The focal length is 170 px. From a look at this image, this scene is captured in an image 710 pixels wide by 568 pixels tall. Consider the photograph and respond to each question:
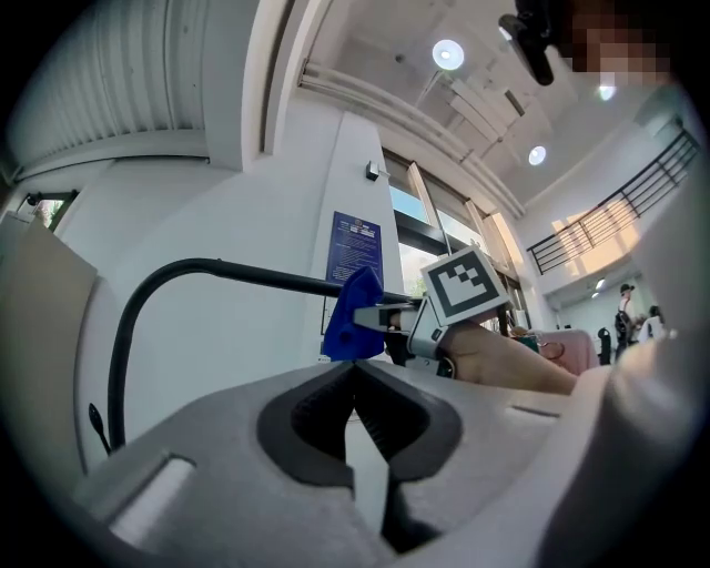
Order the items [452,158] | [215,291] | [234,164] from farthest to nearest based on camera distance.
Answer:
[452,158] > [234,164] > [215,291]

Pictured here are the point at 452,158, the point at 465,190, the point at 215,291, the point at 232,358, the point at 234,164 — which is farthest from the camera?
the point at 465,190

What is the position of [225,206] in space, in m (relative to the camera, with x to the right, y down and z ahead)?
(-0.642, -0.375, 0.670)

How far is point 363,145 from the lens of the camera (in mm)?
1413

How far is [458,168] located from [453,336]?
3890mm

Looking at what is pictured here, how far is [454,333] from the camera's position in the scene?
141mm

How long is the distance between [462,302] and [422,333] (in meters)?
0.046

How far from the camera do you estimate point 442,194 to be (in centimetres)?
279.2

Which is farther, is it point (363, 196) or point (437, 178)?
point (437, 178)

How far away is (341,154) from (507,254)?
3.982m

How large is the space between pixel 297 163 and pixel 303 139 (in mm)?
419

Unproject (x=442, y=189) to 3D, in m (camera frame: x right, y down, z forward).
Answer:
(1.759, -1.887, 2.913)

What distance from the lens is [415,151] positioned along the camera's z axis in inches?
96.58

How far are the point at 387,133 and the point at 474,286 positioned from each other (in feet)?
10.853

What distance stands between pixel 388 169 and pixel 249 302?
2.824m

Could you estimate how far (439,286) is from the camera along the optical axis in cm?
14.8

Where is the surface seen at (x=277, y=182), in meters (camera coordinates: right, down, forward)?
(-0.451, -0.585, 0.846)

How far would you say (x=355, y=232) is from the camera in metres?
0.901

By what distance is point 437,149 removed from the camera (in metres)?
2.391

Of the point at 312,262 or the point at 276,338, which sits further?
the point at 312,262

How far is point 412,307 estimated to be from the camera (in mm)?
172

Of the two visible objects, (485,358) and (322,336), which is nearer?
(485,358)

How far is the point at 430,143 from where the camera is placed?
7.642ft
